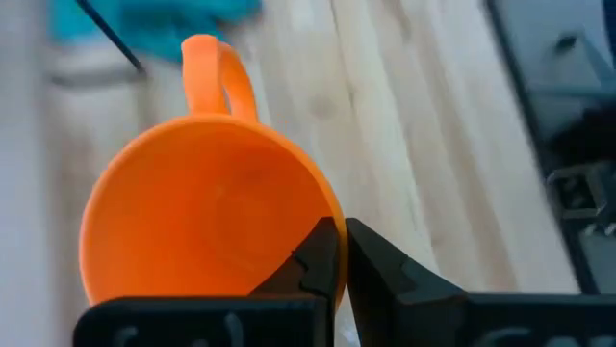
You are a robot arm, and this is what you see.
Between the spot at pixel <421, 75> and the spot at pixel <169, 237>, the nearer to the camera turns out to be the spot at pixel <169, 237>.
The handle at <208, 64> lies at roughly 110 millimeters from the camera.
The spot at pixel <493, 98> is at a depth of 350 millimeters.
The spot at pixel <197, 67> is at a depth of 110 millimeters.
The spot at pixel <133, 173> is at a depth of 105 millimeters.
